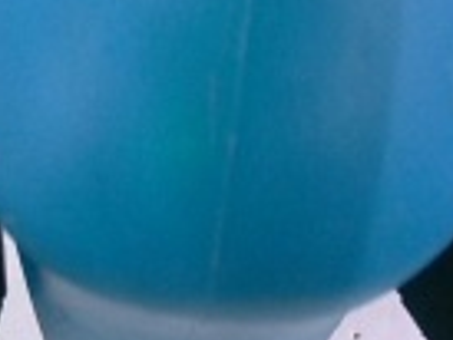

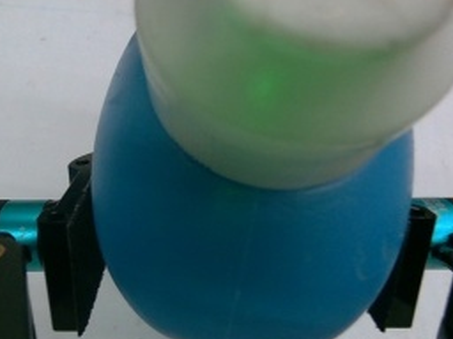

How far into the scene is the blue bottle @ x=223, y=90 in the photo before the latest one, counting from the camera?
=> Around 0.046 m
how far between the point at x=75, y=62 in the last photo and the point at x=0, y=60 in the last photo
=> Around 0.053 m
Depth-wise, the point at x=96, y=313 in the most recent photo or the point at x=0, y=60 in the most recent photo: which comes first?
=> The point at x=96, y=313 in the most recent photo
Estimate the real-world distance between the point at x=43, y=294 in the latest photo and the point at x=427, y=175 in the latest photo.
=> Around 0.235 m
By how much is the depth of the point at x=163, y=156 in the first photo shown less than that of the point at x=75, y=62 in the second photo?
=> 0.205 m
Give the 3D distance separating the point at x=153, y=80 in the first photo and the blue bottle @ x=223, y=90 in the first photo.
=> Around 0.004 m
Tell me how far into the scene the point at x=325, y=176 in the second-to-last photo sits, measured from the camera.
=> Around 0.050 m
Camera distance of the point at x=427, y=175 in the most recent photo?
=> Around 0.251 m
